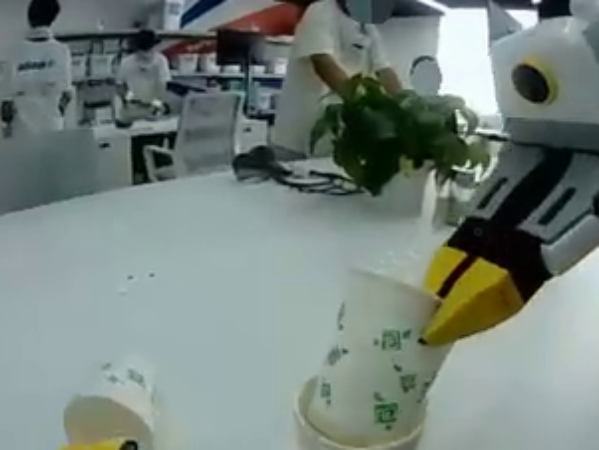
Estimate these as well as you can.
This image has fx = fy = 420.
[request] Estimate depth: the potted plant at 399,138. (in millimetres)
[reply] That's 817 mm.
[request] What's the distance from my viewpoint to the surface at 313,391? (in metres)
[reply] Around 0.223 m.
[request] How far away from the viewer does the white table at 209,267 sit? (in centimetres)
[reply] Somewhere near 64.0 cm.
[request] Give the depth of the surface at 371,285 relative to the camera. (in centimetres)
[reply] Maybe 19.6 cm.
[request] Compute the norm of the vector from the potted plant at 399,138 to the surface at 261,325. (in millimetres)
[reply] Roughly 504 mm in a straight line.
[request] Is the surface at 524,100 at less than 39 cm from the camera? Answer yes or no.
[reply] yes
